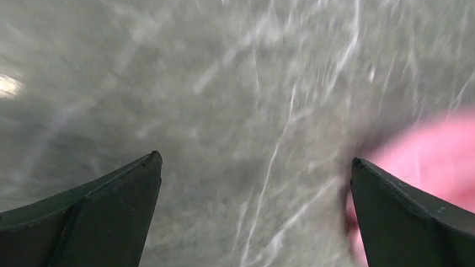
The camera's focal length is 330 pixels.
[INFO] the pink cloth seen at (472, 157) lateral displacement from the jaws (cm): right: 15.9
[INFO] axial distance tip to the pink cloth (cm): 5.7
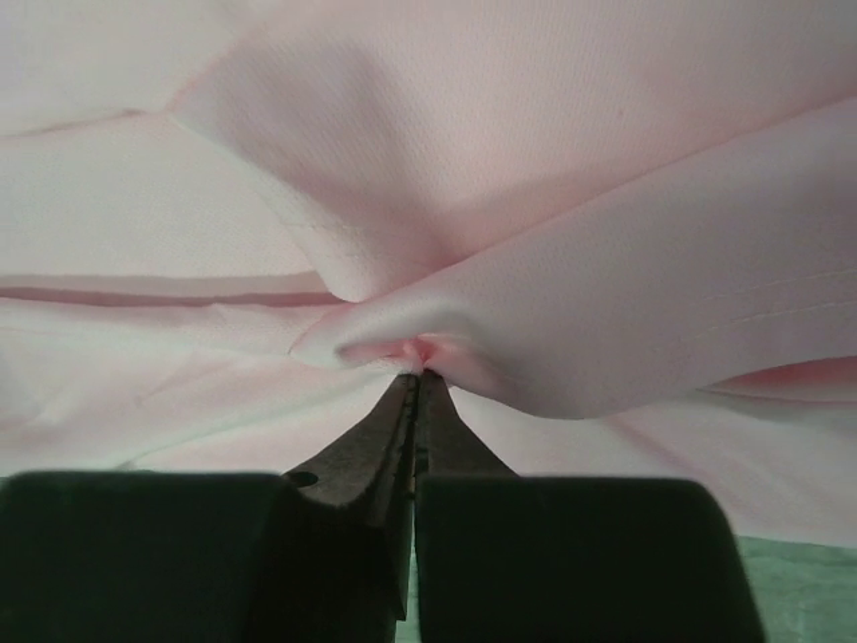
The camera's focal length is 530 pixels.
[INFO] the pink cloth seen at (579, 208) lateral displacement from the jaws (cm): right: 4.0
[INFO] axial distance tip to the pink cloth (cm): 2.5
